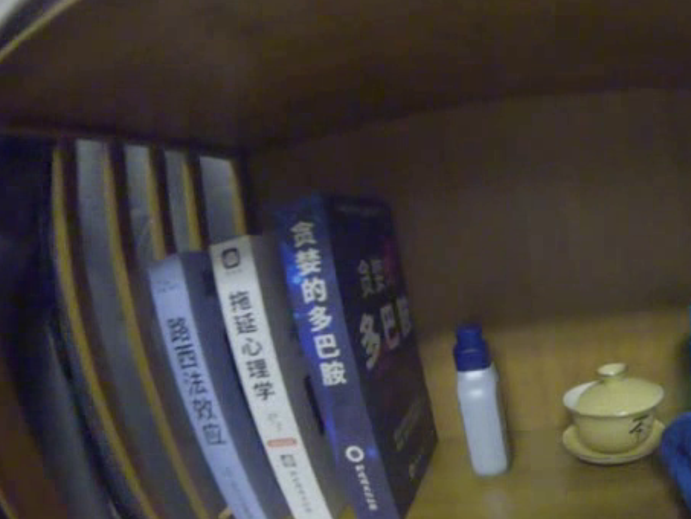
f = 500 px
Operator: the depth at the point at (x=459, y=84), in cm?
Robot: 39.1
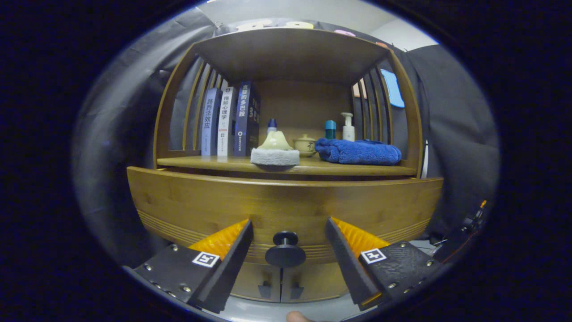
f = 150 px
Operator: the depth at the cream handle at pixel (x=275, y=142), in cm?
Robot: 21.3
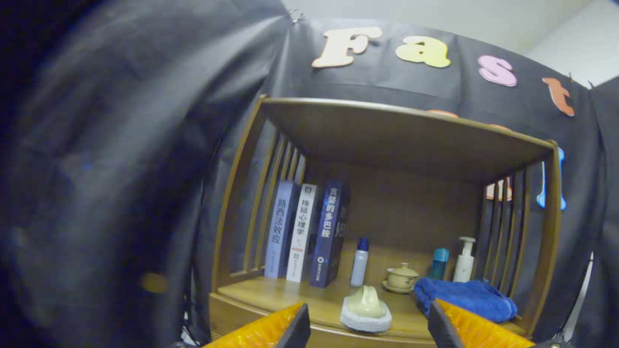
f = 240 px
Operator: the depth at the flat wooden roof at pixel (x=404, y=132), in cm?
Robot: 42.6
